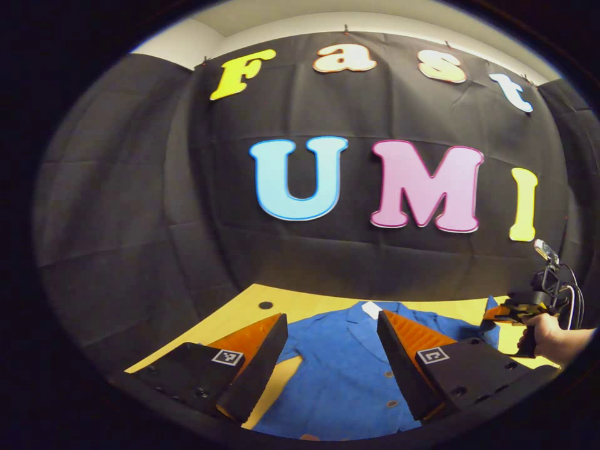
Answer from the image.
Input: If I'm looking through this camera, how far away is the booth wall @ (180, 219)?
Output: About 0.791 m.
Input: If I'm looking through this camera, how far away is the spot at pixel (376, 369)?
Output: About 0.308 m.
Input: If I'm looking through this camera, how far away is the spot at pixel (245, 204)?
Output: About 0.726 m.
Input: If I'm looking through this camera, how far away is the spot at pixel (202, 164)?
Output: About 0.757 m.
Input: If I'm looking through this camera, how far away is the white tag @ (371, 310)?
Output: About 0.573 m.
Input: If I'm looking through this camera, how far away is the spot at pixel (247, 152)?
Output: About 0.669 m.
